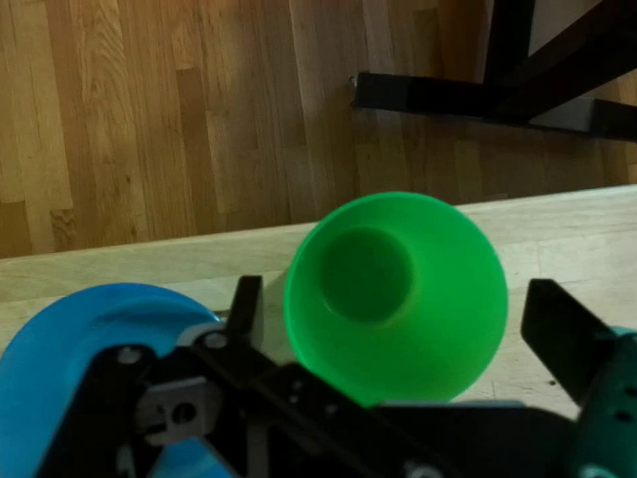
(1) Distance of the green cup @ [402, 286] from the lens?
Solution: 25.0 centimeters
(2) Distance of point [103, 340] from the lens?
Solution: 24.6 centimeters
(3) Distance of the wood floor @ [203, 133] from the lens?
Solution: 112.4 centimeters
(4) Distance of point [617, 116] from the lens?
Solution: 106.0 centimeters
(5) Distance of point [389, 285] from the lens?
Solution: 25.0 centimeters
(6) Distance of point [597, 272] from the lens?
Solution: 25.5 centimeters
